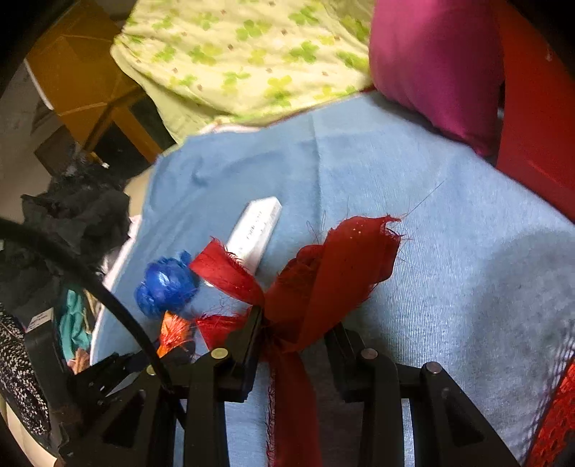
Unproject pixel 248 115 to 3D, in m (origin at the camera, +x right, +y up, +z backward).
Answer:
(-0.130, 0.421, -0.572)

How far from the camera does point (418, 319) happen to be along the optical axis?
0.129m

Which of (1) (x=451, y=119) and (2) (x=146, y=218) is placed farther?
(2) (x=146, y=218)

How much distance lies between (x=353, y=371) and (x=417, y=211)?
16.1 cm

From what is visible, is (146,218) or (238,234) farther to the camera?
(146,218)

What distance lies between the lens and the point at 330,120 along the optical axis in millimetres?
370

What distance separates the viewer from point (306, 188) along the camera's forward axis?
258mm

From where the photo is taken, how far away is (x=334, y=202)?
224 millimetres

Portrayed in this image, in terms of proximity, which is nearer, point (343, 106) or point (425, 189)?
point (425, 189)

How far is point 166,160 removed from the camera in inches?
20.70

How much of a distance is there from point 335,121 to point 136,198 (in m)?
0.686

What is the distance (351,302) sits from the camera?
9.2cm

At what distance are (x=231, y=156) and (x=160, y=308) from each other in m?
0.375

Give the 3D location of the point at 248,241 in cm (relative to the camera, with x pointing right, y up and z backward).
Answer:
(-4.3, 1.2, -22.2)

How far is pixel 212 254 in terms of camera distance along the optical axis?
129mm

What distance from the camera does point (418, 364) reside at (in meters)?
0.112

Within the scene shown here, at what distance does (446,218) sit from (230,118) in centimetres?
62.4

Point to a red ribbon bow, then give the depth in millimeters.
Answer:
[331,265], 96 millimeters
